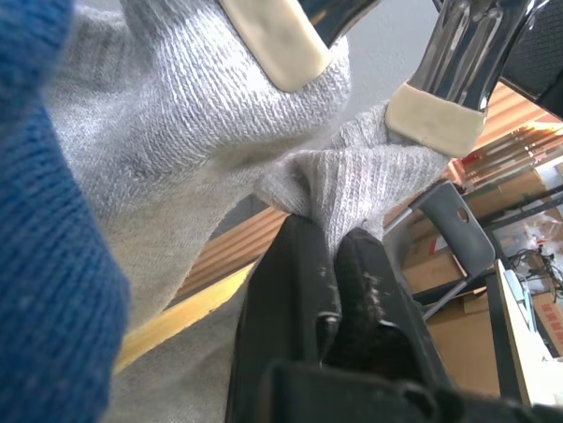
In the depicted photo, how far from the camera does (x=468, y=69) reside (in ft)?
0.28

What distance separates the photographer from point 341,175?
79 mm

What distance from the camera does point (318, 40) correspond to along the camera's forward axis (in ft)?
0.21

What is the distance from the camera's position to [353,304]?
64 millimetres

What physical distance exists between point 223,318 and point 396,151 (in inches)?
2.35

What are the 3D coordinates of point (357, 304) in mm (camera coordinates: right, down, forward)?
(13, 16, 63)

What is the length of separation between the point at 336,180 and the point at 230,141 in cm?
2.4

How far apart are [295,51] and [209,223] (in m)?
0.07

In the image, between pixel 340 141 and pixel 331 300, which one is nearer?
pixel 331 300

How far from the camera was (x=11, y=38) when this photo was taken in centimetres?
5.6

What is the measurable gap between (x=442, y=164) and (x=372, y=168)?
0.02 m

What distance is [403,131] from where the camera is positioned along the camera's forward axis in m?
0.09

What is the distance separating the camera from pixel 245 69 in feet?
0.21

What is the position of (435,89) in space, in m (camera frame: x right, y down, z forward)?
(0.038, -0.030, 0.090)

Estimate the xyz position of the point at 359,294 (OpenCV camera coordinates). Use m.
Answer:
(0.014, 0.015, 0.064)

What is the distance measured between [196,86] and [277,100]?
0.01 m

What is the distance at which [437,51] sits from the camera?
0.292ft

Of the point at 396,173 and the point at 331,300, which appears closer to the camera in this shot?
the point at 331,300

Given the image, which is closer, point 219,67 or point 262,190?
point 219,67

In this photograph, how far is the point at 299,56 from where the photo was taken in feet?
0.21
